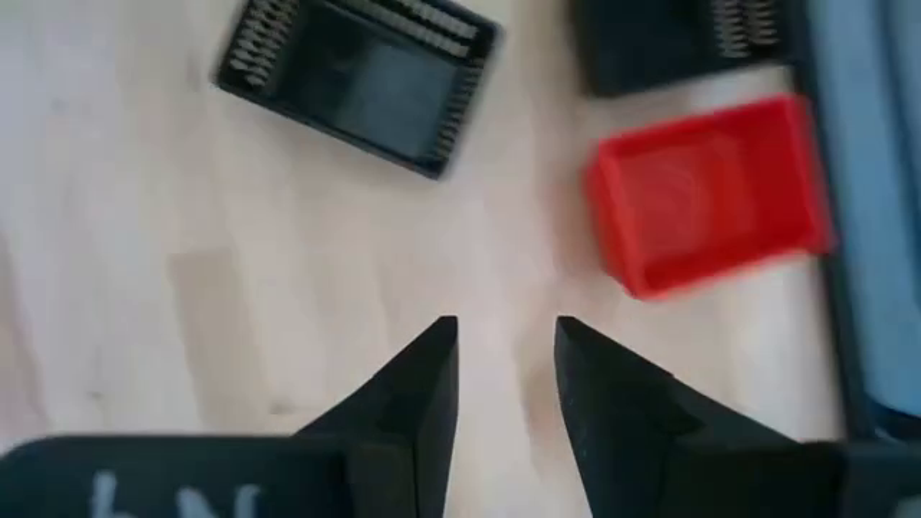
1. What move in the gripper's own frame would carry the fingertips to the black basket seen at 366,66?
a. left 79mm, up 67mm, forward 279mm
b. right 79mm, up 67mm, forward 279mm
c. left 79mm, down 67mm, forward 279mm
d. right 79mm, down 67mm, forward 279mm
a.
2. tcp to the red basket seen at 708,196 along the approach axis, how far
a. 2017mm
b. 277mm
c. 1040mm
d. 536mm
b.
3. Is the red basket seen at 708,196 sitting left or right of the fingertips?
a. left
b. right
b.
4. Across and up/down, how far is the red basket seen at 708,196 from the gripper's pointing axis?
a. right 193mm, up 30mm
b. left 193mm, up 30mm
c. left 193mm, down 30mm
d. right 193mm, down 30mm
d.
